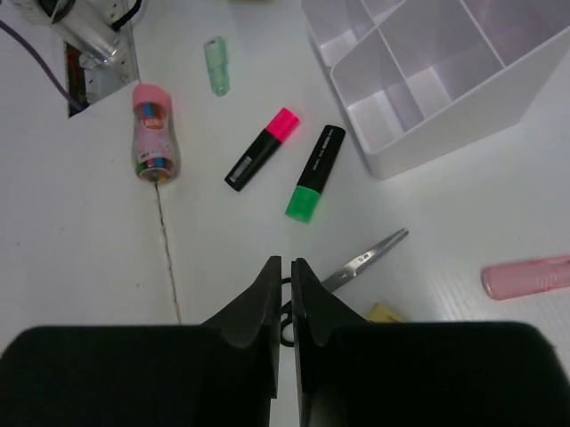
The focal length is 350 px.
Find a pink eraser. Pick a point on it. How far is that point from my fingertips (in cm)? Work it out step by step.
Where the fingertips would meet: pixel (284, 268), depth ≈ 14.9 cm
Pink eraser: pixel (525, 276), depth ≈ 27.2 cm
Ahead = object depth − fingertip depth = 27.2 − 14.9 = 12.3 cm
Right of the fingertips ≈ 18.7 cm
Down from the fingertips ≈ 2.4 cm
Straight-line distance = √(ahead² + right² + down²) = √(12.3² + 18.7² + 2.4²) = 22.5 cm
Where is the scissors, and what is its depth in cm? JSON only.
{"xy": [361, 261], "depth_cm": 32.6}
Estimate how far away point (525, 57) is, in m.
0.210
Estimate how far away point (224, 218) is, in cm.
39.1
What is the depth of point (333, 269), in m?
0.336
